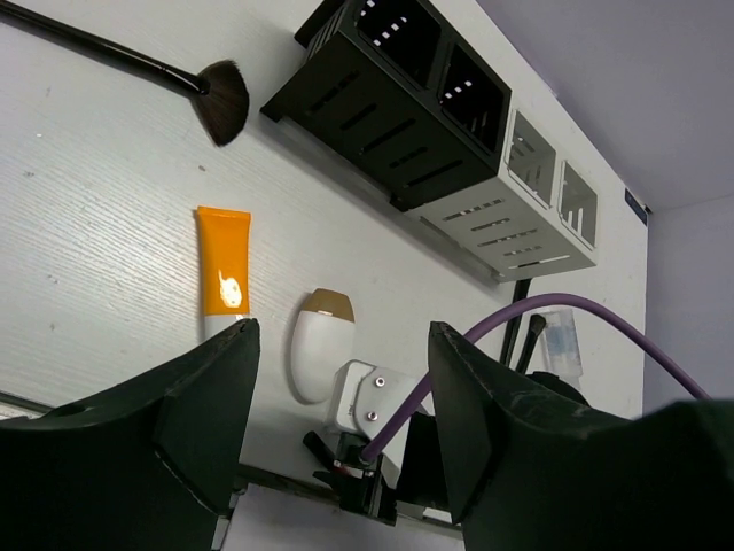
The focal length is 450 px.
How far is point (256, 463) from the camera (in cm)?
36.8
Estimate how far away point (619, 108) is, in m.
0.80
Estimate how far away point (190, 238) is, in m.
0.36
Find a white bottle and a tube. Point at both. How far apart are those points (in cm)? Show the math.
White bottle: pixel (315, 344), depth: about 39.4 cm
Tube: pixel (223, 269), depth: about 36.1 cm
Difference in the image plane: about 9.7 cm
Depth difference = 39.4 - 36.1 = 3.3 cm
Straight-line distance = sqrt(difference in the image plane^2 + depth difference^2) = sqrt(9.7^2 + 3.3^2) = 10.2 cm
